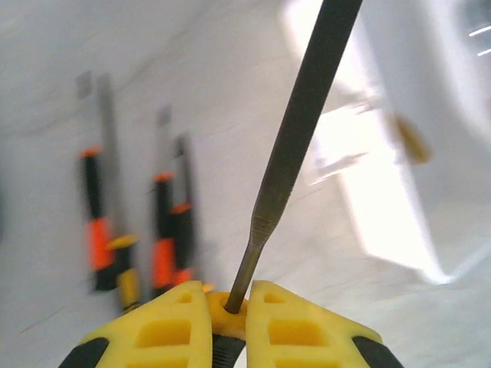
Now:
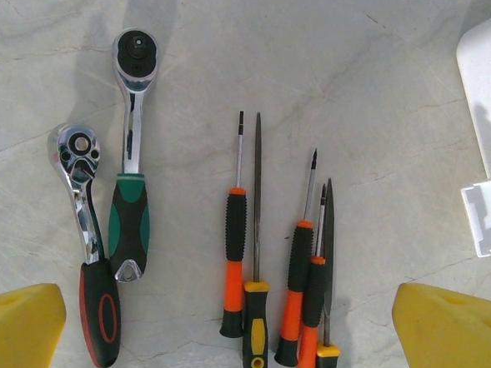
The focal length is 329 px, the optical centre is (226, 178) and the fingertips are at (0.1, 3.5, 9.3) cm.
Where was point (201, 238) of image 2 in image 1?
[59, 202]
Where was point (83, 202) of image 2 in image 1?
out of view
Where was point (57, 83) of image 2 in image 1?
out of view
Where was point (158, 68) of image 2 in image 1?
out of view
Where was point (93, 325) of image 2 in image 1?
out of view
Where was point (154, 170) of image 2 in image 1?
out of view
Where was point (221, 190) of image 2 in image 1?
[75, 152]
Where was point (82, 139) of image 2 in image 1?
out of view
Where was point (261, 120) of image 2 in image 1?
[110, 80]
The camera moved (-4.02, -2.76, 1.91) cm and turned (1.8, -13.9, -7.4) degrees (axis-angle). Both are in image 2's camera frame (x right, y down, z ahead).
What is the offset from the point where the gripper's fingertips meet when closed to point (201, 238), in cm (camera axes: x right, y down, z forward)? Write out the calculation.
Match in image 1: (59, 202)
Lens distortion: small
With the camera's turn undone = (59, 202) rotated by (-1.8, 13.9, 7.4) degrees = (147, 195)
Disparity in x = 147 - 201 = -54 px
Pixels from centre = 147 - 226 = -79 px
Depth = (focal length * move right - pixels from centre * move ahead) / disparity = (329 * (-4.02) - (-79) * 1.91) / (-54) = (-1322.58 - (-150.89)) / (-54) = -1171.69 / (-54) = 21.7 cm
Right of the camera = (x - centre x) * depth / focal length = (201 - 226) * 21.7 / 329 = -1.6 cm
Down from the camera = (y - centre y) * depth / focal length = (238 - 178) * 21.7 / 329 = 4.0 cm
Offset = (right, down, depth) - fingertips = (-1.6, 4.0, 21.7) - (0.1, 3.5, 9.3) = (-1.7, 0.5, 12.4) cm
Between the fingers? no
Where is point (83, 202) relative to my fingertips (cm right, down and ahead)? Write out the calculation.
Match in image 1: out of view, so can't triangulate
Depth by eye ≈ 19.2 cm
Right of the camera = (x - centre x) * depth / focal length = (83 - 226) * 19.2 / 329 = -8.3 cm
Down from the camera = (y - centre y) * depth / focal length = (202 - 178) * 19.2 / 329 = 1.4 cm
Offset = (right, down, depth) - fingertips = (-8.3, 1.4, 19.2) - (0.1, 3.5, 9.3) = (-8.4, -2.1, 9.9) cm
Between the fingers? no
